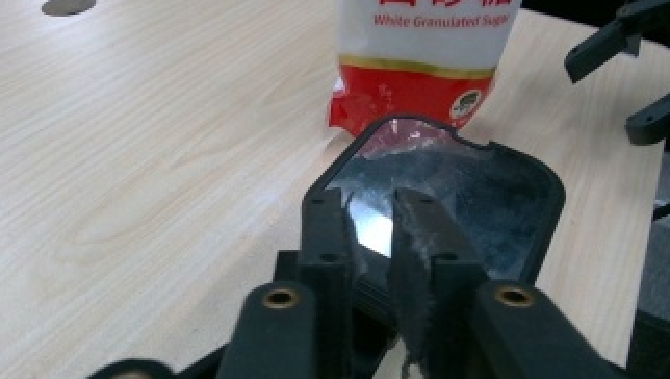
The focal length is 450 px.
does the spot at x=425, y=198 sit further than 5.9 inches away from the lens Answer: No
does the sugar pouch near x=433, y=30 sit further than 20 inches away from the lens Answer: No
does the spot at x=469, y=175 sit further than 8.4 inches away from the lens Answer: No
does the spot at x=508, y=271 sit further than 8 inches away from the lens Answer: No
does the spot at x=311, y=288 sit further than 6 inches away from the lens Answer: No
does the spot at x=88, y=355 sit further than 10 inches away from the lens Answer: No
